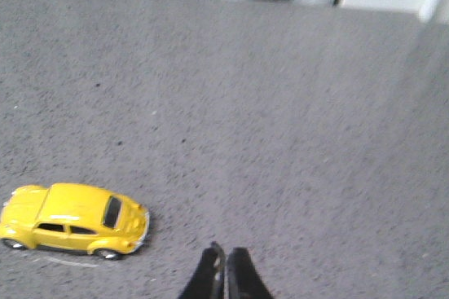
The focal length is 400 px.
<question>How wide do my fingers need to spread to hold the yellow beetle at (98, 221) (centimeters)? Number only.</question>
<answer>4.8</answer>
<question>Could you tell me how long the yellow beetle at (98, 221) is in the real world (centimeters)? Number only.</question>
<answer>10.5</answer>
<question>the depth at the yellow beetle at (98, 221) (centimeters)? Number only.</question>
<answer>28.0</answer>
